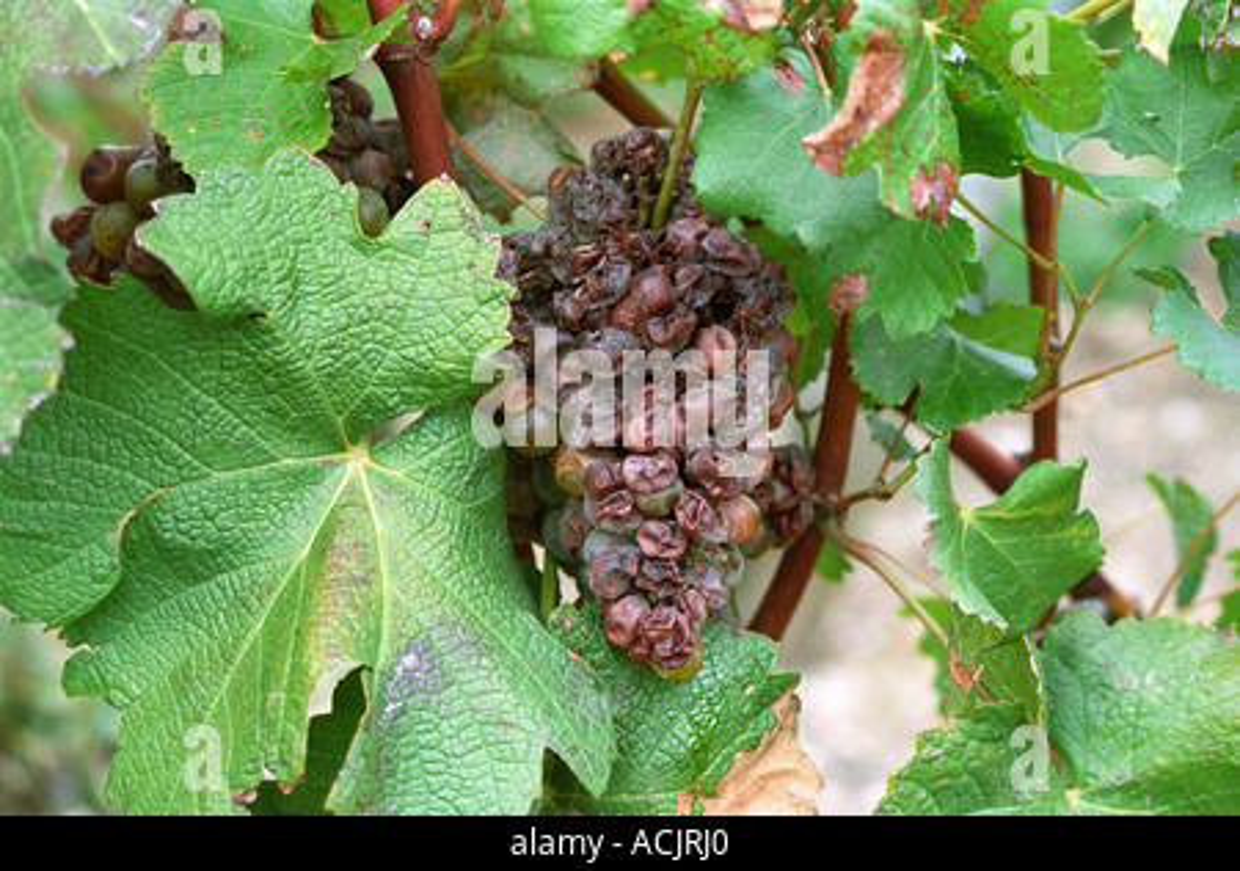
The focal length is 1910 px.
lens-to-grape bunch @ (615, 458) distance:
47 cm
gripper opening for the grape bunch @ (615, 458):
7 cm
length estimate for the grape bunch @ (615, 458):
13 cm
